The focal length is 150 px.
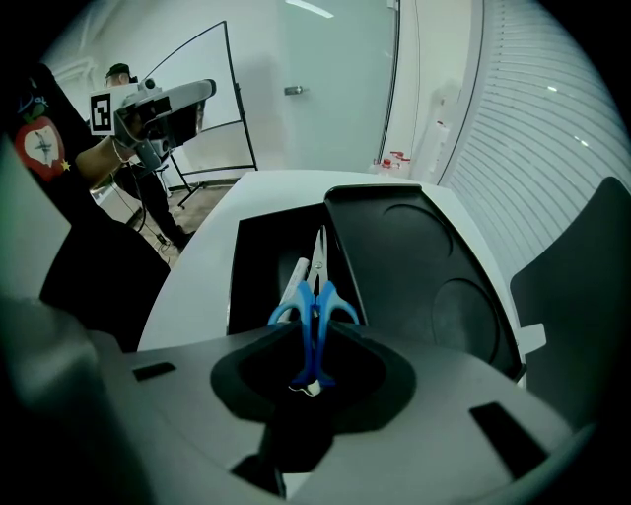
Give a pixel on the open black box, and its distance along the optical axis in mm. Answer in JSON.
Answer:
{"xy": [259, 281], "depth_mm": 167}

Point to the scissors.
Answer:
(316, 297)

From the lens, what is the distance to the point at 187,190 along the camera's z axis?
1.928 metres

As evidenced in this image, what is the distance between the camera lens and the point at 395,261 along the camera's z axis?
4.69 inches

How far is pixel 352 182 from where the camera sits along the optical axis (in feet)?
1.080

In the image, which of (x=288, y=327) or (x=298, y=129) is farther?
(x=298, y=129)

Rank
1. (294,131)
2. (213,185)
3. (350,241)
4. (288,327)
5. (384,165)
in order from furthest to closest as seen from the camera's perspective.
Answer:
(213,185), (294,131), (384,165), (350,241), (288,327)

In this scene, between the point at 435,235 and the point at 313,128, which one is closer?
the point at 435,235

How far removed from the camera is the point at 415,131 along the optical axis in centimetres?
102.0

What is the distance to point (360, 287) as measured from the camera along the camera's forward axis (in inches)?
4.24

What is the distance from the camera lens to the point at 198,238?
23.9 centimetres

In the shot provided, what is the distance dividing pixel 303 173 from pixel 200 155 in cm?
208.9

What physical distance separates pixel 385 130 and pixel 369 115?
0.581ft

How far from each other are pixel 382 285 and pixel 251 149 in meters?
1.534

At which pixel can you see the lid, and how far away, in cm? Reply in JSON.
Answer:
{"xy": [423, 267], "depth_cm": 11.4}

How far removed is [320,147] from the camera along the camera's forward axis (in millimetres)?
1238

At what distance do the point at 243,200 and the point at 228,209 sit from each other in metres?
0.038

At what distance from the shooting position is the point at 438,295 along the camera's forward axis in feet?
0.320

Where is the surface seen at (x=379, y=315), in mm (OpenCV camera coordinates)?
(46, 46, 94)

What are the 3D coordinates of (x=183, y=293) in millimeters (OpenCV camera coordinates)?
(-192, 66, 174)
